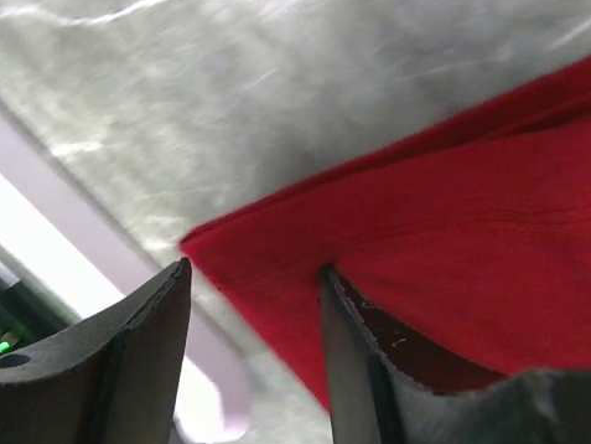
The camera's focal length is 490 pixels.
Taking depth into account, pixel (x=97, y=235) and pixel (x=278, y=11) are 4.0 inches apart.
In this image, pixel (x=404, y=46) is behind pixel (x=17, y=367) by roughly 1.6 inches.
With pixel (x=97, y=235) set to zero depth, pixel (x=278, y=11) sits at -2.2 inches.
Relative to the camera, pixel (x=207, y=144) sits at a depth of 5.5 inches.
